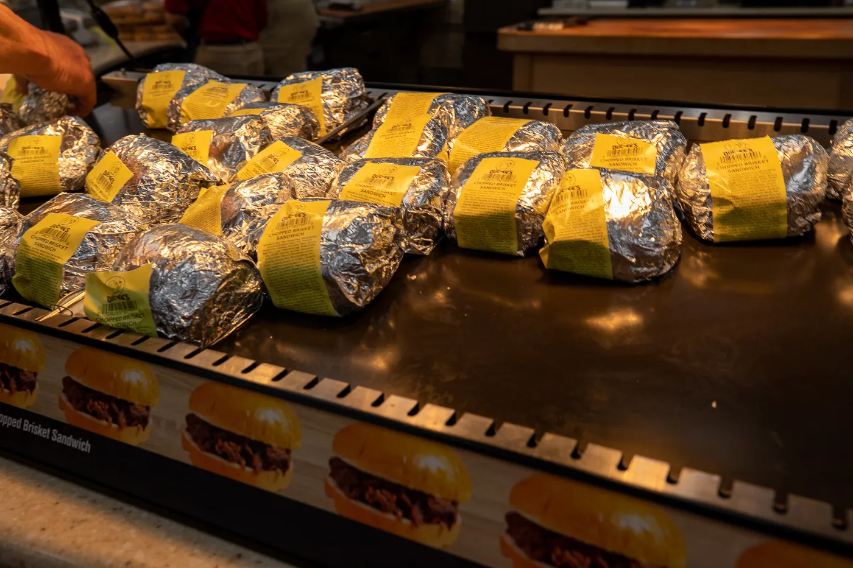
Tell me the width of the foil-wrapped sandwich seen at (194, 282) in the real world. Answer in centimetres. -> 10.6
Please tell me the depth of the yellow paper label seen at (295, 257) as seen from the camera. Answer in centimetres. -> 73.4
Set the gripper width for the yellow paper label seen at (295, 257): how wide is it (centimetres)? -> 4.8
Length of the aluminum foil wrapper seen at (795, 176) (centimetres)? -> 12.6
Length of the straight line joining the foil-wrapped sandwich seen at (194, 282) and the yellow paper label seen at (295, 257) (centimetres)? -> 7.9
